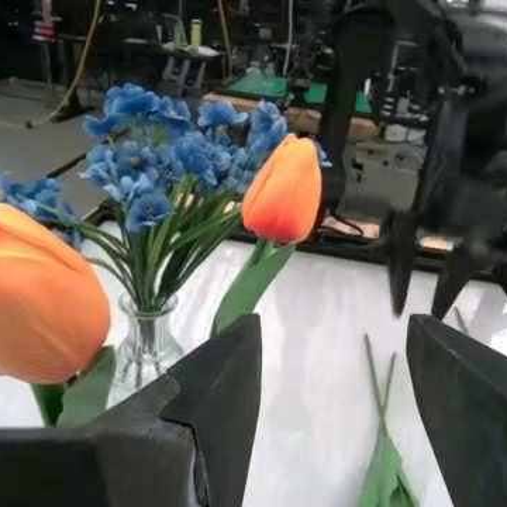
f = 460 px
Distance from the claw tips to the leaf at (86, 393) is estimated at 7.3 centimetres.
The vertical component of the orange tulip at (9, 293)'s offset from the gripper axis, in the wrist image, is 2.0 centimetres up.
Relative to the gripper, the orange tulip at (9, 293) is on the left.
